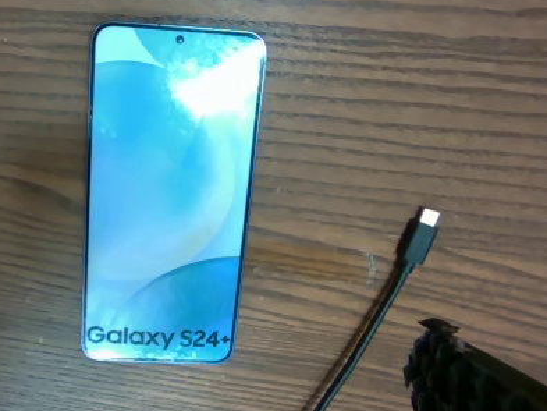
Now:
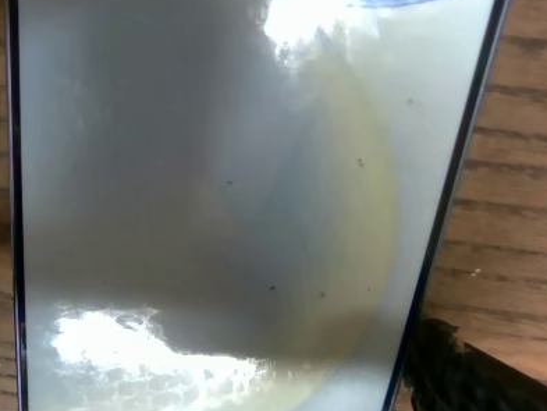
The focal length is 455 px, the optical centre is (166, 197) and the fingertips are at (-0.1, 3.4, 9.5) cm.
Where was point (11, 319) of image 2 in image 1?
[79, 215]
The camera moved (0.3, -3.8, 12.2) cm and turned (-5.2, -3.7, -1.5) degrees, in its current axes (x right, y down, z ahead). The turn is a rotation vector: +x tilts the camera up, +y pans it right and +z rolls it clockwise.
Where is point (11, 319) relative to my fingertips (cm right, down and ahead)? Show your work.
Match in image 1: (79, 215)
Lens distortion: small
Without the rotation = (79, 215) rotated by (5.2, 3.7, 1.5) degrees = (109, 172)
Shift in y = 172 - 319 = -147 px
Pixels from centre = 172 - 197 = -25 px
Depth = (focal length · move down - pixels from centre · move ahead) / shift = (455 · (-3.8) - (-25) · 12.2) / (-147) = (-1729 - (-305)) / (-147) = -1424 / (-147) = 9.7 cm
Right of the camera = (x - centre x) · depth / focal length = (11 - 166) · 9.7 / 455 = -3.3 cm
Down from the camera = (y - centre y) · depth / focal length = (319 - 197) · 9.7 / 455 = 2.6 cm
From the fingertips = (right, down, depth) - fingertips = (-3.3, 2.6, 9.7) - (-0.1, 3.4, 9.5) = (-3.2, -0.8, 0.2) cm
Is that point where the fingertips would close? maybe
